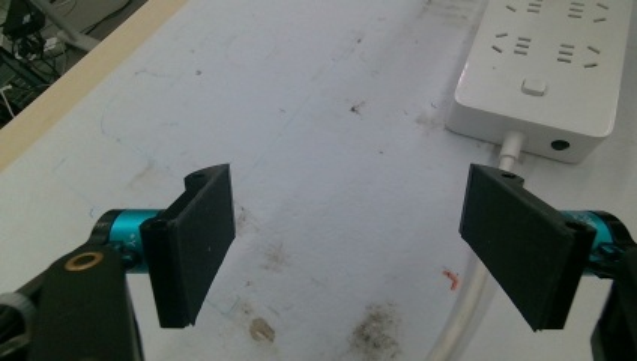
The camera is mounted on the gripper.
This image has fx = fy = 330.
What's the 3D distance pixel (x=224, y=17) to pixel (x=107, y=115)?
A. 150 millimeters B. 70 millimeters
A
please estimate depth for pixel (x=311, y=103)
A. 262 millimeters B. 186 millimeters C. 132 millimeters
A
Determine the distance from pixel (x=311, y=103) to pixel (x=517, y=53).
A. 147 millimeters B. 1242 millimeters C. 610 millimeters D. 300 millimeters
A
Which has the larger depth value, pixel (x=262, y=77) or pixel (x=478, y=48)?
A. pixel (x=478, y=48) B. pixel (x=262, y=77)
B
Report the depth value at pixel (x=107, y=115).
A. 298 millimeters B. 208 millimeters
A
